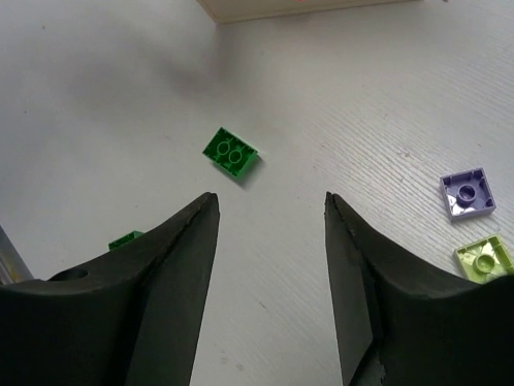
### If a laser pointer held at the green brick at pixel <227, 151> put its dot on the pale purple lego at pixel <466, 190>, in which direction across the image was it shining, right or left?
right

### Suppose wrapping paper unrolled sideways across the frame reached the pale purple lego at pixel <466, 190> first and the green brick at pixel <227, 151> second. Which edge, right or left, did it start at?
right

